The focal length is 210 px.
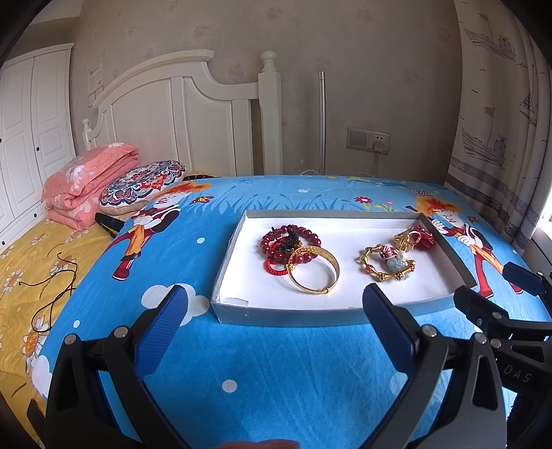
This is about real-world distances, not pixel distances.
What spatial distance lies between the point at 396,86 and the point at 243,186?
719 millimetres

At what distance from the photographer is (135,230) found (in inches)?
13.15

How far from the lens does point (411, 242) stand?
25.9cm

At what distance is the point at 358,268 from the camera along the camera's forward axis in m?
0.24

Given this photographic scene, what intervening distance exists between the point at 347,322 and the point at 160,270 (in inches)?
9.31

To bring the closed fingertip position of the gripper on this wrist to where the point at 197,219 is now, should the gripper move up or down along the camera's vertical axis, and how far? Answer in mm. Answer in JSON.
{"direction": "up", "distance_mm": 48}

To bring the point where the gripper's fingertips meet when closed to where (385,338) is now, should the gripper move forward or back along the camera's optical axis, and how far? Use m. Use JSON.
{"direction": "back", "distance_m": 0.052}

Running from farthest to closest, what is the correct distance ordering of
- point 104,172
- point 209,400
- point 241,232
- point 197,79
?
point 104,172 > point 197,79 > point 241,232 > point 209,400

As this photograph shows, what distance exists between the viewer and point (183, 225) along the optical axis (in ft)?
1.14

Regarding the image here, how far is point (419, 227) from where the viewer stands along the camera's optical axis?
273 mm

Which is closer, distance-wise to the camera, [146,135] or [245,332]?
[245,332]

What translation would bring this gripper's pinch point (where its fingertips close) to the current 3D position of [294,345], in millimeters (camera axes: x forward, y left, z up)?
(39, -17, -71)

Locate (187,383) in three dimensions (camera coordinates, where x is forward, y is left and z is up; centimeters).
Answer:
(13.4, 7.5, -13.3)

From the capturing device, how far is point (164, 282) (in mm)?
236

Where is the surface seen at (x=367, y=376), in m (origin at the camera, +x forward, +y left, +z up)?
(0.135, -0.078, -0.126)

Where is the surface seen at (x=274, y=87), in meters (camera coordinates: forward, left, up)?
(0.667, 0.002, 0.517)

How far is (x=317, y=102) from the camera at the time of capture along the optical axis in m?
0.72

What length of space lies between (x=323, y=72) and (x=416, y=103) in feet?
1.29

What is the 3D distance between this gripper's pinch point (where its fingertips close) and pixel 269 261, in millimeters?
127

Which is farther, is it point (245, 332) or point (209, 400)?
point (245, 332)

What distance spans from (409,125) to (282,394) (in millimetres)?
919

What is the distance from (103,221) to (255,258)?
28.42 inches

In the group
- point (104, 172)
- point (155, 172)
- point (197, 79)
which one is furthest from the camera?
point (104, 172)

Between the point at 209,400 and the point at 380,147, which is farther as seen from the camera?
the point at 380,147

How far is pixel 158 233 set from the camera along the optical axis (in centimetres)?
32.8

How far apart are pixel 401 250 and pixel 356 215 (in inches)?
3.58

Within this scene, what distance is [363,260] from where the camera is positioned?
246 mm
